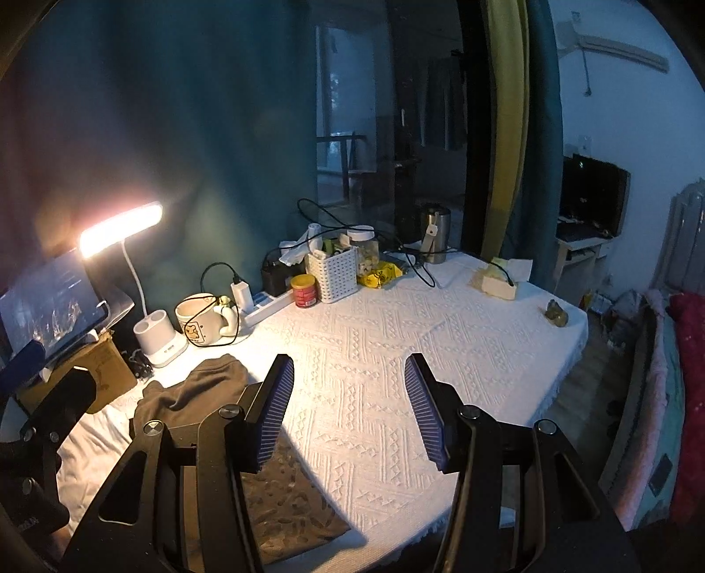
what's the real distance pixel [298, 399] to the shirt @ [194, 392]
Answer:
178 millimeters
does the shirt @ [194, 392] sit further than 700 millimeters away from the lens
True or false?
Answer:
False
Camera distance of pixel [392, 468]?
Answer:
293 millimeters
